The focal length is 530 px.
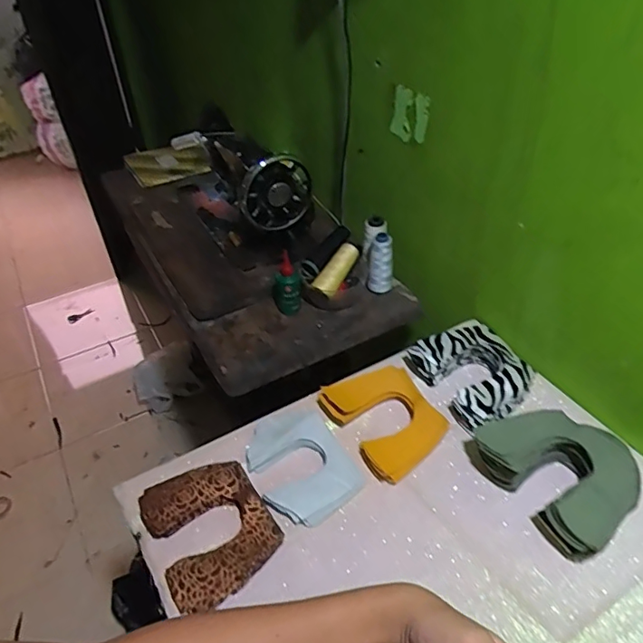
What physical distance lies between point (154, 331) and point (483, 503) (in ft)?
5.500

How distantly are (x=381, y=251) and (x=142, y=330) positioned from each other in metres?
1.416

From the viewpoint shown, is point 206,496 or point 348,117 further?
point 348,117

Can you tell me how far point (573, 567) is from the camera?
1.943 ft

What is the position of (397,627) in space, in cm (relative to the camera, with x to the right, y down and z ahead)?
(4.8, 19.3, 33.4)

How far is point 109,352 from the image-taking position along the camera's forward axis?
2053mm

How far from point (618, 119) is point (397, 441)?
46.9 cm

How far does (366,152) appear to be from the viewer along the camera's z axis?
106.2 cm

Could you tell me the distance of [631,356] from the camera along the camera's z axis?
0.673m

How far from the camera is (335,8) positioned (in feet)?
3.075

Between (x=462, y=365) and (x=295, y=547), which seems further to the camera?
(x=462, y=365)

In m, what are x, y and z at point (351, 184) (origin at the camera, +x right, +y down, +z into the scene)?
(0.065, -0.293, 1.129)

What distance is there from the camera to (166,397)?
1719 mm

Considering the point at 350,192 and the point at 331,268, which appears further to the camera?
the point at 350,192

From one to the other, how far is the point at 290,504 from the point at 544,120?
1.896ft

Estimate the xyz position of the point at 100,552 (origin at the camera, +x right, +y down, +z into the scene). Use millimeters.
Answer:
(-584, 610, 1394)

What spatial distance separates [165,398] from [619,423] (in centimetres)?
136.0

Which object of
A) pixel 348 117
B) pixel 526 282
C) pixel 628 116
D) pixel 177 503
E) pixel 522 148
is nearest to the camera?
pixel 628 116

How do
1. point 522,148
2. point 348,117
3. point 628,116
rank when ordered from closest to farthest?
point 628,116 < point 522,148 < point 348,117

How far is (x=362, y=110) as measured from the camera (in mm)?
1020

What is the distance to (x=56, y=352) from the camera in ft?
6.718

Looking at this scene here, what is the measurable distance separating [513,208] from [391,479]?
42.2 cm

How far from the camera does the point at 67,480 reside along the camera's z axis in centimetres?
161.3
